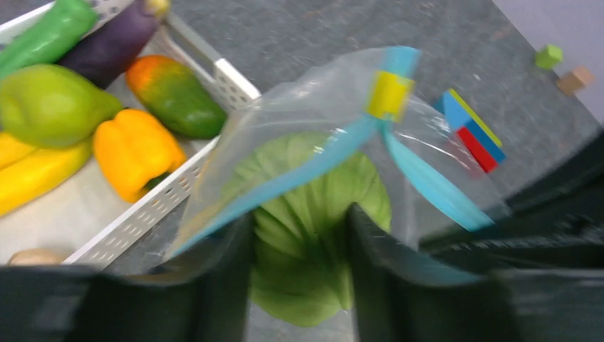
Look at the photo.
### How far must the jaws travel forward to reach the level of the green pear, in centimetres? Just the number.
11.2

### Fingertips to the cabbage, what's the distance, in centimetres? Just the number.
3.0

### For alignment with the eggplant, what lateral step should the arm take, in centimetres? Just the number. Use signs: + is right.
-19.0

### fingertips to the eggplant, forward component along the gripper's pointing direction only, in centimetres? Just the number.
18.3

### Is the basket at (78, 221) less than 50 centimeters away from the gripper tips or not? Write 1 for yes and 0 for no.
1

